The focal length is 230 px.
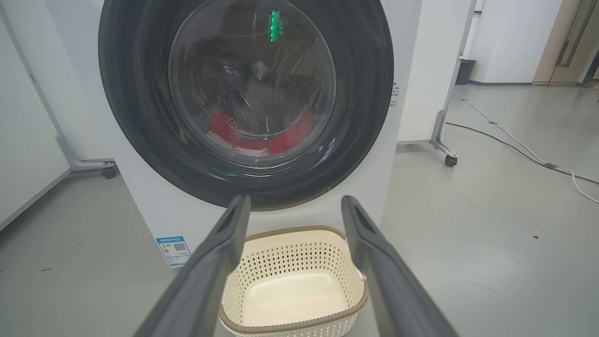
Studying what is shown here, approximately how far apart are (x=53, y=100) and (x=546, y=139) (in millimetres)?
2457

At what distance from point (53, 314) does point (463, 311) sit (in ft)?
3.083

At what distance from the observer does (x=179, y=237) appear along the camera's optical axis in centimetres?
48.1

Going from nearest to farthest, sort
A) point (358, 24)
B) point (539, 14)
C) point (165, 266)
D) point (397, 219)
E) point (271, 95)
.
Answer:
point (358, 24)
point (271, 95)
point (165, 266)
point (397, 219)
point (539, 14)

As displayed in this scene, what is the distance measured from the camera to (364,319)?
20.13 inches

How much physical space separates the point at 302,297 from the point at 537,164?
1302mm

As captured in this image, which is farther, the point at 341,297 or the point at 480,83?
the point at 480,83

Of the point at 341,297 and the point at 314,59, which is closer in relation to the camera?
the point at 314,59

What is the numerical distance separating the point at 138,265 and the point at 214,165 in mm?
416

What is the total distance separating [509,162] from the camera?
108.8cm

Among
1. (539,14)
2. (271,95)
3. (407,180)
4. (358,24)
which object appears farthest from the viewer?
(539,14)

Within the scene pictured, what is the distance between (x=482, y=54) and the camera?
2.311 metres

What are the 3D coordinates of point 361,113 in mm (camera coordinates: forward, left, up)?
(398, -108, 115)

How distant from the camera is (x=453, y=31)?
2.936 feet

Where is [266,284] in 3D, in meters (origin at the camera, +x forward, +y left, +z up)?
(0.555, 0.082, -0.257)

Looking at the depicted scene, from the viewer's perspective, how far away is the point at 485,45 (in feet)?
7.417

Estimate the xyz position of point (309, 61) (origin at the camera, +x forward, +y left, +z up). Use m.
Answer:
(0.387, -0.015, 0.201)

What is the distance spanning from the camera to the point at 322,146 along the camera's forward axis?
450 mm

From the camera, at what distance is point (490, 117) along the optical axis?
63.78 inches

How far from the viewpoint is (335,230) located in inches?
20.09

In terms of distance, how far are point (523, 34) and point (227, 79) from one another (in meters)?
3.189

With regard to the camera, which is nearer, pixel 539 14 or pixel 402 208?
pixel 402 208

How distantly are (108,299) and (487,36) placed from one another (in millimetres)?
3378
